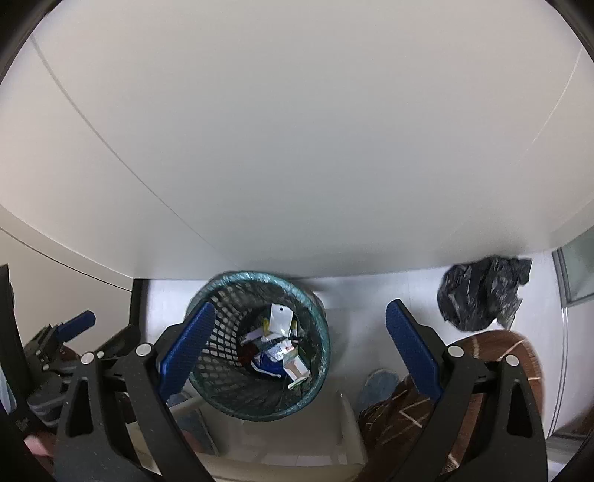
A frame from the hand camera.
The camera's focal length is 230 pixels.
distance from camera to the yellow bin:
no yellow bin visible
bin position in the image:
(260, 276)
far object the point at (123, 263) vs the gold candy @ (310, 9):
not in frame
